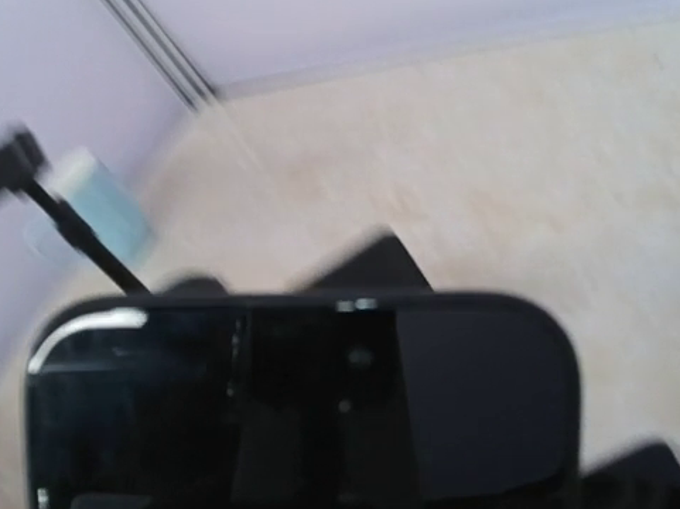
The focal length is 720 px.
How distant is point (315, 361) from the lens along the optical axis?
83mm

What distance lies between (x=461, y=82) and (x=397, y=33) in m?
0.14

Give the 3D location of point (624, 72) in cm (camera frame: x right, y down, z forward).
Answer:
(22.4, -14.2, 54.1)

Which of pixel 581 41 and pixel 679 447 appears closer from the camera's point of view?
pixel 679 447

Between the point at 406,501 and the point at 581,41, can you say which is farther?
the point at 581,41

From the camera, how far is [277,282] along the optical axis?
0.60 metres

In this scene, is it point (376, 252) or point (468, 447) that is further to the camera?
point (376, 252)

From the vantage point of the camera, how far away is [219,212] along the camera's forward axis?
2.391 feet

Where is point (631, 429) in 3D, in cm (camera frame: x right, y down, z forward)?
(15.0, 8.8, 35.2)

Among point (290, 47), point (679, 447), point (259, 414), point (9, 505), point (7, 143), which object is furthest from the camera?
point (290, 47)

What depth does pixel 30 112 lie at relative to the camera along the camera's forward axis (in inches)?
32.73

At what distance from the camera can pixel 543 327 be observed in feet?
0.28

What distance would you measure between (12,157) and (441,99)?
37.6cm

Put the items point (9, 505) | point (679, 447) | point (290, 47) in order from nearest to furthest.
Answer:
1. point (679, 447)
2. point (9, 505)
3. point (290, 47)

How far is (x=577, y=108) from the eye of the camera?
0.54m

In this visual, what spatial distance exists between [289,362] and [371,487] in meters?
0.02

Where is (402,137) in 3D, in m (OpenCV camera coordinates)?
(0.056, -0.104, 0.644)

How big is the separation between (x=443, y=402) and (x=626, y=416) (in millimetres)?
313

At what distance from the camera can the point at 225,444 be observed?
0.08 m

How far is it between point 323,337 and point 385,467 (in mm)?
17

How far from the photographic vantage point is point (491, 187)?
1.754 feet

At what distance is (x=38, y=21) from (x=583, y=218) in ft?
2.30

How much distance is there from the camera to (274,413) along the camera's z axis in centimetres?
8.2
